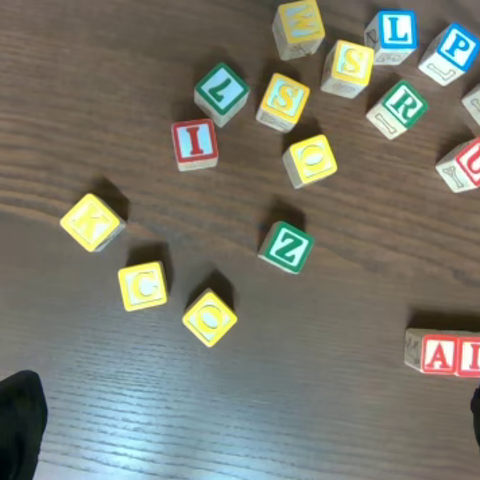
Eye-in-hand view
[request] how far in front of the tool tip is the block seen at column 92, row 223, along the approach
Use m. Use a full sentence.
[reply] The along-axis distance from the fingertips to the block seen at column 92, row 223 works out to 0.208 m.
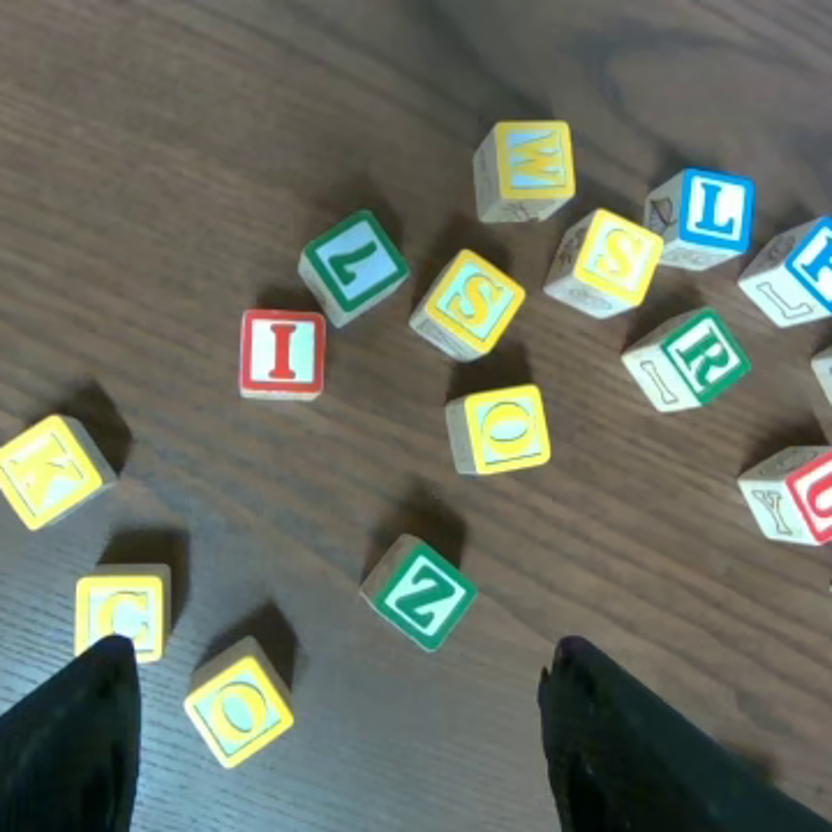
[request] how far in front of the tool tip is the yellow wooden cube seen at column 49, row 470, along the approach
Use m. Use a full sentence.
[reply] The along-axis distance from the fingertips to the yellow wooden cube seen at column 49, row 470 works out to 0.154 m.
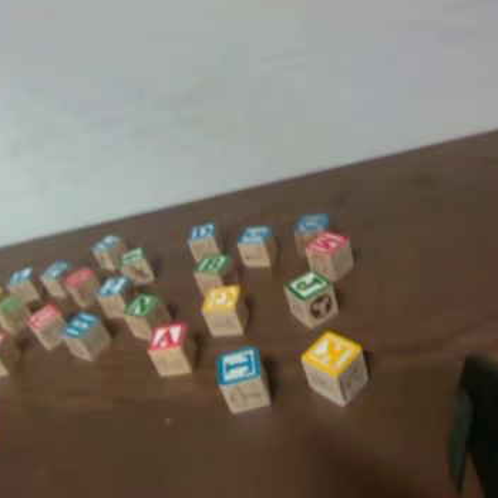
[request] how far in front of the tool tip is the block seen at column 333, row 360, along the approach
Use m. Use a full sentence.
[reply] The along-axis distance from the fingertips to the block seen at column 333, row 360 works out to 0.170 m.
